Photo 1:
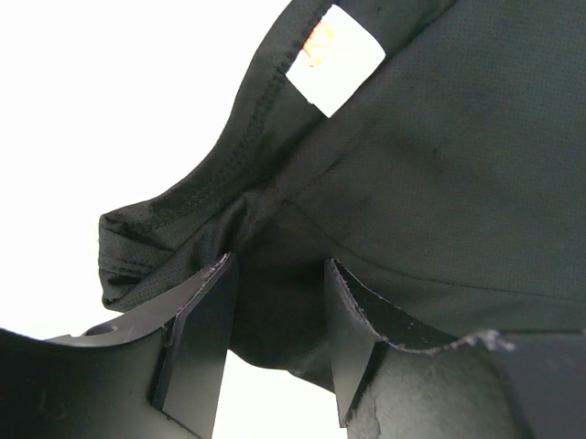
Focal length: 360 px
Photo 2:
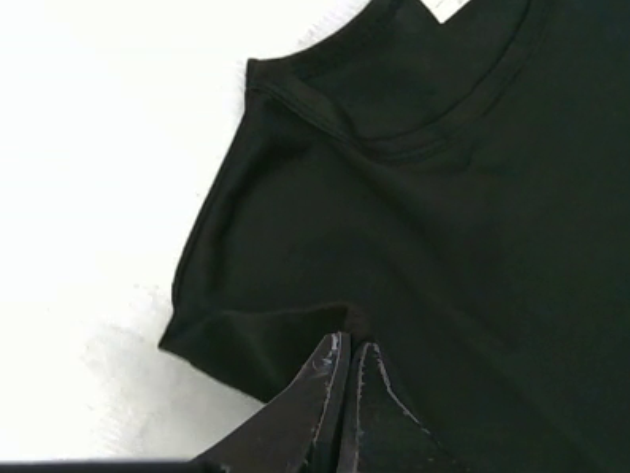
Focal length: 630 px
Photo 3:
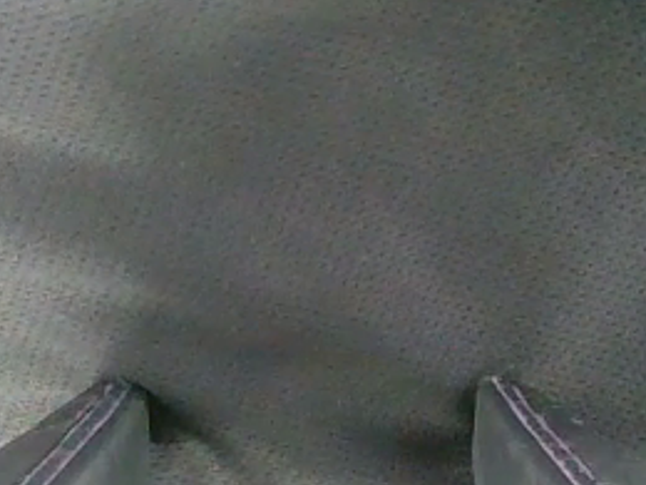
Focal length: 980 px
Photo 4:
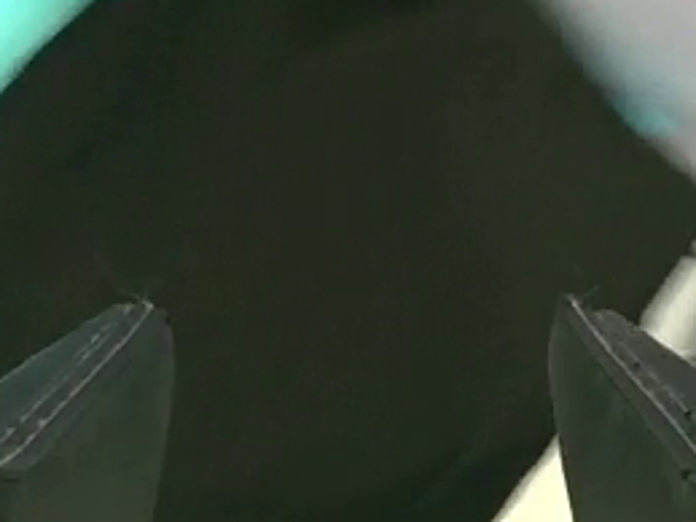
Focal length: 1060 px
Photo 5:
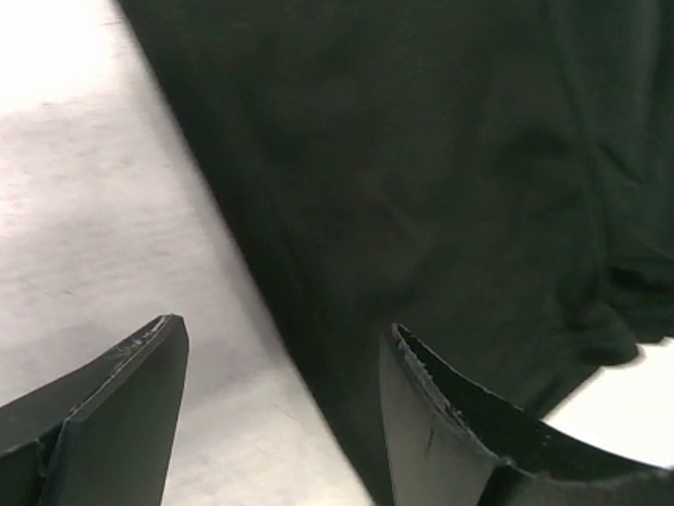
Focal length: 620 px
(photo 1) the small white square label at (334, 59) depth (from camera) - 125 mm.
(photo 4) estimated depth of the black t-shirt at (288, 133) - 305 mm.
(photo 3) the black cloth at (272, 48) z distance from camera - 121 mm.
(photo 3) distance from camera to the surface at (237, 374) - 143 mm.
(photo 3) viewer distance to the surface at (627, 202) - 128 mm.
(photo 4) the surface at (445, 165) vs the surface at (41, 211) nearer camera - The surface at (41, 211).
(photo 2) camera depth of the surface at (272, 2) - 291 mm.
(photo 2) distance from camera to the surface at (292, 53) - 283 mm.
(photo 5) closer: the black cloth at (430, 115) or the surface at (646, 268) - The black cloth at (430, 115).
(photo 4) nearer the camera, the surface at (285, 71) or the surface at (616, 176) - The surface at (285, 71).
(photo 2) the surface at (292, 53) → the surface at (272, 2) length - 27 mm.
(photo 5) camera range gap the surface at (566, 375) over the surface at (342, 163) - 66 mm.
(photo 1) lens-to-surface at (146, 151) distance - 139 mm.
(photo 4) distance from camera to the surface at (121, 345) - 123 mm.
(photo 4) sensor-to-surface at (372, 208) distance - 316 mm.
